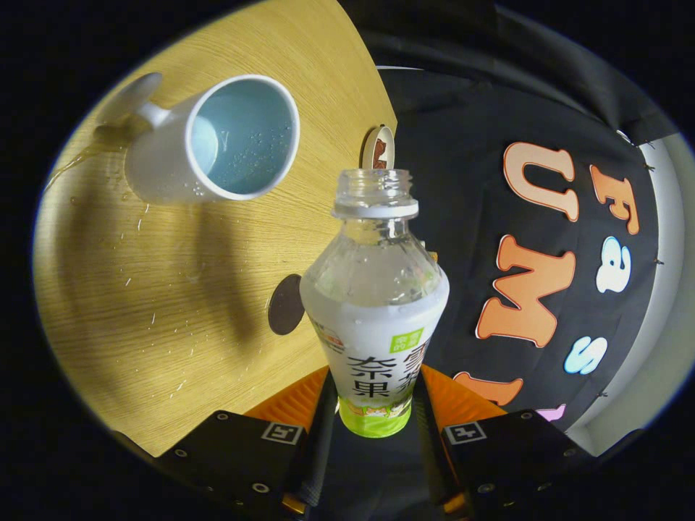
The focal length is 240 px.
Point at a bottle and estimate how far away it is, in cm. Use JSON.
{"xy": [375, 281], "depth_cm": 8.0}
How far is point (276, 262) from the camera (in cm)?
31.1
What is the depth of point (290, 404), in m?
0.094
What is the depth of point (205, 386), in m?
0.184
